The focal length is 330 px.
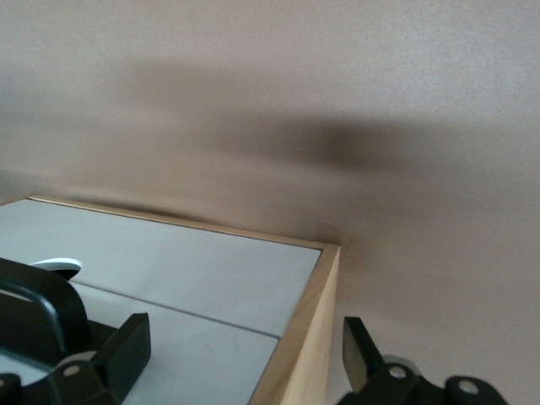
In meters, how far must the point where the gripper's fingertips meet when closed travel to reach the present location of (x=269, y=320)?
0.01

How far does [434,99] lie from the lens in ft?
0.67

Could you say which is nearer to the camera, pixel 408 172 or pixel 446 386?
pixel 446 386

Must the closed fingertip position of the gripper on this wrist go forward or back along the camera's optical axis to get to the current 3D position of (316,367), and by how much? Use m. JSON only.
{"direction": "forward", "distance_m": 0.049}

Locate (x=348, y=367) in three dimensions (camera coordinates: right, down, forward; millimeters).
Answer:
(32, 69, 136)

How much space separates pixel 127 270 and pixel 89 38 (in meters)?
0.20

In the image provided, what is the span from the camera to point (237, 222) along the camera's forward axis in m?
0.28

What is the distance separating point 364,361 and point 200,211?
20.4cm

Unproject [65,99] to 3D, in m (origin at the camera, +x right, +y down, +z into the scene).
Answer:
(-0.191, -0.096, 0.299)

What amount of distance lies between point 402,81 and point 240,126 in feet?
0.39

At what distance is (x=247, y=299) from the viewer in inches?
7.23

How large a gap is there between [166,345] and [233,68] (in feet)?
0.62

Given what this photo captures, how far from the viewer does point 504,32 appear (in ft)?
0.60

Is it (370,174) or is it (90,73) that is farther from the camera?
(90,73)

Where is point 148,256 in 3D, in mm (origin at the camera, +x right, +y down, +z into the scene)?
(-85, 36, 225)

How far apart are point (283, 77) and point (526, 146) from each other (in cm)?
16.0

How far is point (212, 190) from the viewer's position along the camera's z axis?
27.8 cm

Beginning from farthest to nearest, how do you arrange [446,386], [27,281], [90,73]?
[90,73] → [27,281] → [446,386]

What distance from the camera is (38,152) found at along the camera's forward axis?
1.086 ft

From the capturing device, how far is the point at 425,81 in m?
0.20

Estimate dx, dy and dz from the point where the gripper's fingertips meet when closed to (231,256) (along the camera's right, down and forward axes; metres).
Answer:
(-0.017, -0.023, 0.063)

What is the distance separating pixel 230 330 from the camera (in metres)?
0.16

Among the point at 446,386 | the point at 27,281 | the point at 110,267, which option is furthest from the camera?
the point at 110,267

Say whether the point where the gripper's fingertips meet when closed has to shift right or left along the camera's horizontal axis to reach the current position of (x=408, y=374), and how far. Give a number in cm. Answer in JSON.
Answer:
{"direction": "right", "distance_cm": 5.4}

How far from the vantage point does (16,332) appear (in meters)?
0.15

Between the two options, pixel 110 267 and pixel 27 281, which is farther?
pixel 110 267
